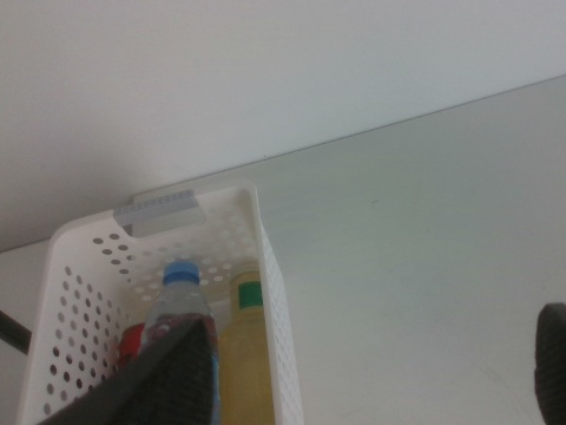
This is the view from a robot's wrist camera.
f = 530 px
Looking at the fingertips, which is closer: the yellow tea bottle located at [247, 342] or the dustbin located at [274, 307]?
=> The dustbin is nearest.
